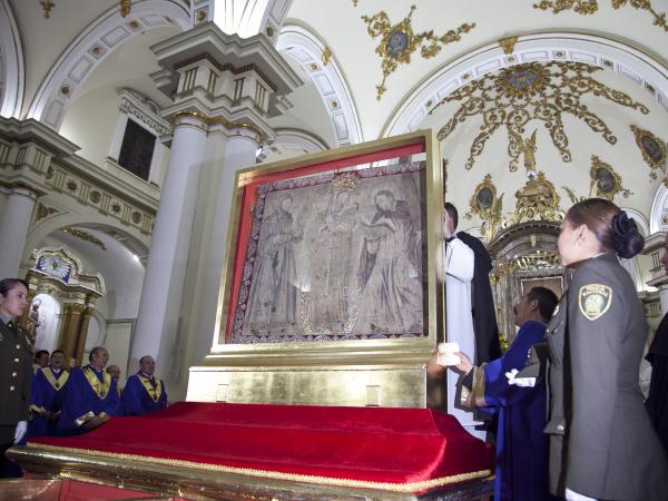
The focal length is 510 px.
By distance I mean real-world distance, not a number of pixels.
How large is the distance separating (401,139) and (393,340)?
0.99m

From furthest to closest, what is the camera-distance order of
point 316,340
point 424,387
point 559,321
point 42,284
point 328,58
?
point 42,284
point 328,58
point 316,340
point 424,387
point 559,321

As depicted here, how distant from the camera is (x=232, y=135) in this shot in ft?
17.1

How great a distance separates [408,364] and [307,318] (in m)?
0.62

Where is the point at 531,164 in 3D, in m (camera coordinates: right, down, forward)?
(5.45, -2.38, 14.14)

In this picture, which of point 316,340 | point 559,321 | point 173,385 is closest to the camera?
point 559,321

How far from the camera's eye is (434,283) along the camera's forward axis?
2182 millimetres

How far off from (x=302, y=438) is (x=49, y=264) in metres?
13.7

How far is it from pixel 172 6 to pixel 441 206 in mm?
6469

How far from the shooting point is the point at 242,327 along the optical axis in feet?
8.64

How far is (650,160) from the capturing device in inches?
492

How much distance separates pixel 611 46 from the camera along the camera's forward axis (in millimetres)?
8430

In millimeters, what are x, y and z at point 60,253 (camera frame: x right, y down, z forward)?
(-7284, 74, 13672)

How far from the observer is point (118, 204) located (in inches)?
477

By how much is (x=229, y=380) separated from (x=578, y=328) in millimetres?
1561

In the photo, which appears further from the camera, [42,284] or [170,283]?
[42,284]

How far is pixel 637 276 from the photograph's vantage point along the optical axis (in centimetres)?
1413

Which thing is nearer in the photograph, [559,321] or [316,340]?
[559,321]

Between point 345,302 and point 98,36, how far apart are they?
8.62m

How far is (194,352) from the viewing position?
4547mm

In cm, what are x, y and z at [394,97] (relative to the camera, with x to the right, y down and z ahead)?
(108, -272, 912)

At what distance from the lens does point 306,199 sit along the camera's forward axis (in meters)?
2.72

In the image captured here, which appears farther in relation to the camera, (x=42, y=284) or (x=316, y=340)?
(x=42, y=284)
